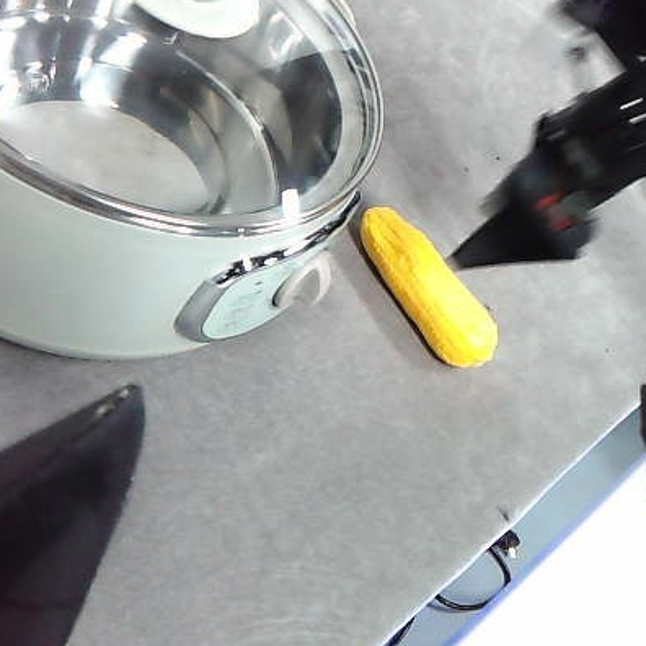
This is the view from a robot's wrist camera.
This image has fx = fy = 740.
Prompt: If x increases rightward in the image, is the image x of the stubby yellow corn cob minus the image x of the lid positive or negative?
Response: positive

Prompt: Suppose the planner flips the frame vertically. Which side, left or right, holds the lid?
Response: left

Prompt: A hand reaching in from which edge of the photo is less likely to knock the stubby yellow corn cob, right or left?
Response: left

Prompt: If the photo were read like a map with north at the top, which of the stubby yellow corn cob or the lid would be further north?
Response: the lid

